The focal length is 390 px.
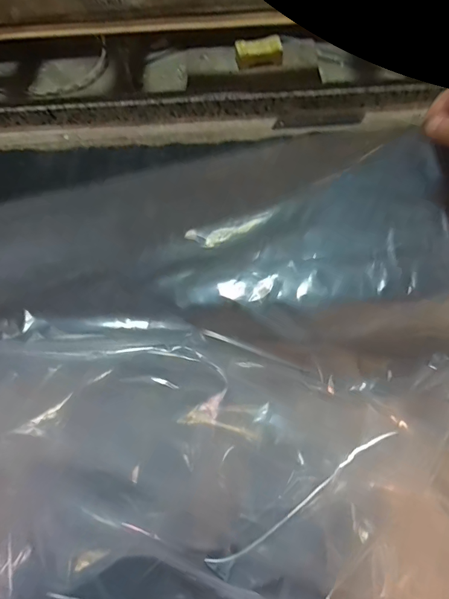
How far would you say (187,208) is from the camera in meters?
0.375

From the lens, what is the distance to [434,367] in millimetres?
321

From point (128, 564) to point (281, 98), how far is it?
0.485 meters

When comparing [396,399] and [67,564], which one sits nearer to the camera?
[396,399]

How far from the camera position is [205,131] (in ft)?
1.388

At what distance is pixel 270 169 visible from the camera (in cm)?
37.9

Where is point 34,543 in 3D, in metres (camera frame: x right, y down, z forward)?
(-0.176, 0.224, 0.358)

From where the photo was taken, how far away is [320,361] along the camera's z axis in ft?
1.137

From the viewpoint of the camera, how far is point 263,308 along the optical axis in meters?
0.342

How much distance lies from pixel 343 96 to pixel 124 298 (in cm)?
30.7

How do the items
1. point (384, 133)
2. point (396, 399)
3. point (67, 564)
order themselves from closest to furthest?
point (396, 399)
point (67, 564)
point (384, 133)

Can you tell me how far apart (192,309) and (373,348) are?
0.160 meters

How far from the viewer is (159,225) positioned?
368 mm

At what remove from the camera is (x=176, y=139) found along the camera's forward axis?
1.374 ft

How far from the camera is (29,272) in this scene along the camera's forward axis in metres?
0.349

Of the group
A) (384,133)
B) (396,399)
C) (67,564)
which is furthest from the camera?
(384,133)

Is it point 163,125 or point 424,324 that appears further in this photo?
point 163,125

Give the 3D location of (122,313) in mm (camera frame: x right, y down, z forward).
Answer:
(-90, 12, 342)

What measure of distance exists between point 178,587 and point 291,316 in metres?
0.260

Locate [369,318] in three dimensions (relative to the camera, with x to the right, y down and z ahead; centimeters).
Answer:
(12.6, 1.7, 33.7)

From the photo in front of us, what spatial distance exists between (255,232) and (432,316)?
16.7 cm

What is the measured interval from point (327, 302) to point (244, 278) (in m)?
0.076
